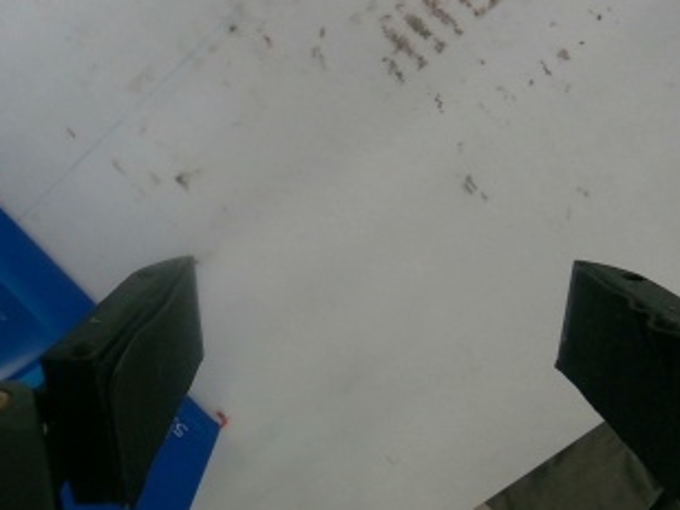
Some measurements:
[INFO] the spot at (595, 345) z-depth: 0.088 metres
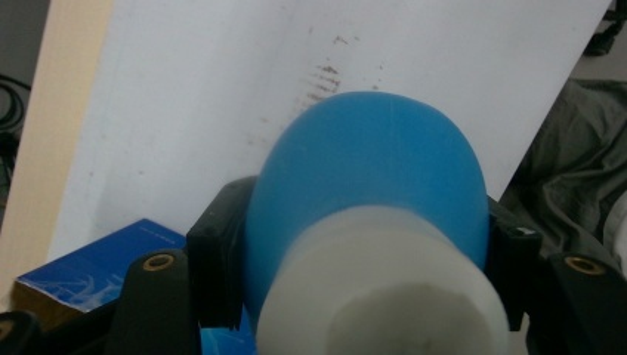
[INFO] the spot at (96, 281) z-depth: 0.281 metres
